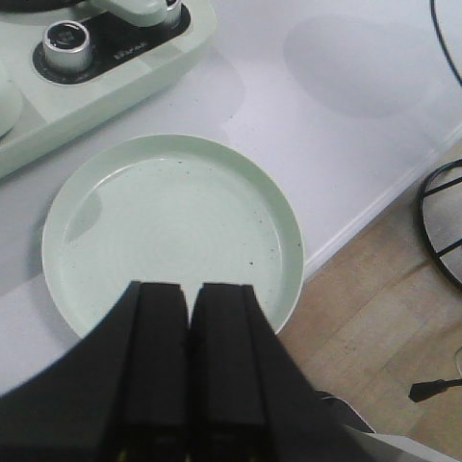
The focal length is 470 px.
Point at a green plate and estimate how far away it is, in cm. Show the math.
Pixel: (175, 209)
Edge pixels: (43, 238), (298, 230)
Size in pixels = sqrt((298 - 43)^2 + (238 - 230)^2) = 255 px
Physical size: about 18.5 cm
Depth = focal length * physical size / size in pixels = 470 * 18.5 / 255 = 34.1 cm
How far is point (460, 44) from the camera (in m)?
0.514
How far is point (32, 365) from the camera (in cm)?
30.4
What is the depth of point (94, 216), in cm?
35.3
